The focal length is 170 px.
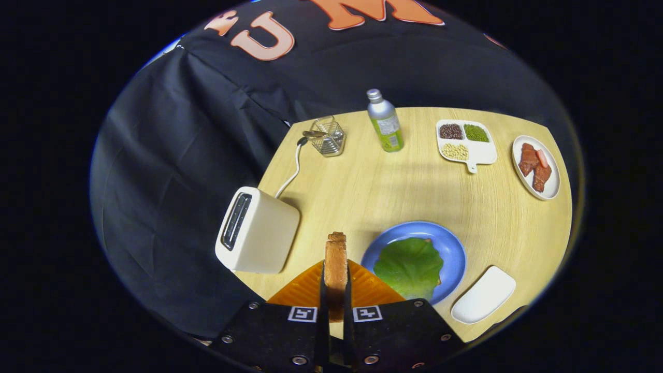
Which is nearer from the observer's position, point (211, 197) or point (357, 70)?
point (357, 70)

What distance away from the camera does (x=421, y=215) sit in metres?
0.317

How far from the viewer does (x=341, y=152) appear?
505mm

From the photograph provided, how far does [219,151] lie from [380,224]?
89.9cm

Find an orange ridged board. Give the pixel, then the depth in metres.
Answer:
(305, 290), 0.091 metres

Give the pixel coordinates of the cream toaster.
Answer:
(256,230)

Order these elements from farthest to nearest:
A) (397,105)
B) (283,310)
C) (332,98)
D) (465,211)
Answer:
(332,98), (397,105), (465,211), (283,310)

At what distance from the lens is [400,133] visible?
0.357 metres

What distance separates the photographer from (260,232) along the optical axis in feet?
1.105

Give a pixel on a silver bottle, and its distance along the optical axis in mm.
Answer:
[385, 122], 316 mm

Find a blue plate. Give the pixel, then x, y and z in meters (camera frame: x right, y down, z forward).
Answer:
(449, 243), at (0.207, 0.106, 0.248)

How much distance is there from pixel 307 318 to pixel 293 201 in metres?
0.465

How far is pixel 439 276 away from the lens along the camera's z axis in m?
0.231

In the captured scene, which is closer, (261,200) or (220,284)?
(261,200)

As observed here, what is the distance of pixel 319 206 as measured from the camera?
452mm

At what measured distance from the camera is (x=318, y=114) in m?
0.870

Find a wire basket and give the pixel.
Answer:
(331, 137)

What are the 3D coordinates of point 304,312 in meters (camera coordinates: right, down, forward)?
(-0.016, 0.067, 0.063)

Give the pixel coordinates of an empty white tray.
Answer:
(484,294)

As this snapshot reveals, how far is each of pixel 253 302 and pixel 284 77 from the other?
36.34 inches

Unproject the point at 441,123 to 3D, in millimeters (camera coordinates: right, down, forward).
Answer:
(291, -223, 371)

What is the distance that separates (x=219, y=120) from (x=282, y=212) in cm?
83.7

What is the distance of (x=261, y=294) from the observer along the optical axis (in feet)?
1.287
